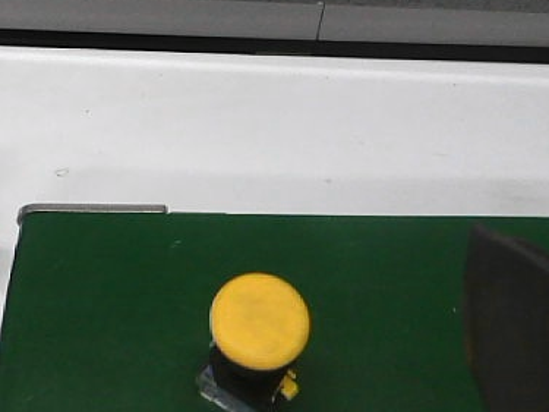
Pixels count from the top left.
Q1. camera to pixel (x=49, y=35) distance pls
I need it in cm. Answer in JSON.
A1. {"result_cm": 53.9}

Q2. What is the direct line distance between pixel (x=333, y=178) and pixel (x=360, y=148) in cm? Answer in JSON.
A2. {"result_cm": 3.4}

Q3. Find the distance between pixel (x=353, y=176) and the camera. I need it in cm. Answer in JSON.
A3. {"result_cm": 49.5}

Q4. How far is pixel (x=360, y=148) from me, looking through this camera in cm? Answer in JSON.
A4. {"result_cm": 50.9}

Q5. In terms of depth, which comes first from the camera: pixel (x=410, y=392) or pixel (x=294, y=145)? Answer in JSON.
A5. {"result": "pixel (x=410, y=392)"}

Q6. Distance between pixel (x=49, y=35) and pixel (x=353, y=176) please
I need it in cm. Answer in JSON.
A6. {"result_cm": 25.9}

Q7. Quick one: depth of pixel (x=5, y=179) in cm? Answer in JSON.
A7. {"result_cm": 46.9}

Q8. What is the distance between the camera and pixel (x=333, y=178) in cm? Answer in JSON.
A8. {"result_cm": 49.3}

